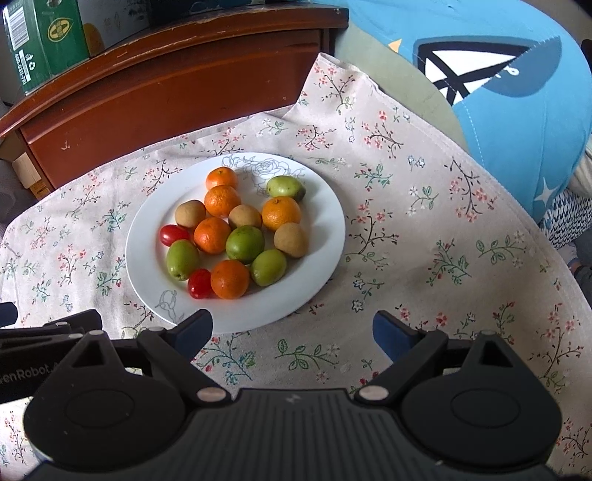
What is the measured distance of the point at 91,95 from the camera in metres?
0.227

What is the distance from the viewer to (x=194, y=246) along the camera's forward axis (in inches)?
8.45

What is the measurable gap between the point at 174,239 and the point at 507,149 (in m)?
0.275

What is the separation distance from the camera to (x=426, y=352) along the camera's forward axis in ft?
0.232

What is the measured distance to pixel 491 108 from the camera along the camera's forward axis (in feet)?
0.458

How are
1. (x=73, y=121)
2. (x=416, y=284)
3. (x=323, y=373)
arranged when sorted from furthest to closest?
(x=73, y=121) → (x=416, y=284) → (x=323, y=373)

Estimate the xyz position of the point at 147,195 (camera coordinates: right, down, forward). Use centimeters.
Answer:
(-16.8, -6.2, 28.6)

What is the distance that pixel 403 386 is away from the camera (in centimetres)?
5.7

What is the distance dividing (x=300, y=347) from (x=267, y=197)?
0.149 m

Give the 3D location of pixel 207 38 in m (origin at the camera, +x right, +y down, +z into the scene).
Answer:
(-0.094, -0.232, 0.227)

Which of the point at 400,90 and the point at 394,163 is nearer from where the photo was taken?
the point at 400,90

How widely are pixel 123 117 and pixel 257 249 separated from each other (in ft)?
0.855

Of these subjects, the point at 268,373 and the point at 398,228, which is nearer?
the point at 268,373

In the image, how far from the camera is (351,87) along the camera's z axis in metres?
0.287

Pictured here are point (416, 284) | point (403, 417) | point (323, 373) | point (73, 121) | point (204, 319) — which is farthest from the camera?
point (73, 121)

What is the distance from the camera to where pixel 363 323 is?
196mm

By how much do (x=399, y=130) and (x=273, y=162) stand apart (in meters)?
0.137

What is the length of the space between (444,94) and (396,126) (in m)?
0.068

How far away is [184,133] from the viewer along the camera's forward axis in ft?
1.093

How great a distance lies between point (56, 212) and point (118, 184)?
4.59 inches

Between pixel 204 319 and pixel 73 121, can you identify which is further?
pixel 73 121

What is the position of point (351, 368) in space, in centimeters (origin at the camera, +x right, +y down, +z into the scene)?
(4.1, 8.3, 17.7)

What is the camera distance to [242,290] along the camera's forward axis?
0.643ft
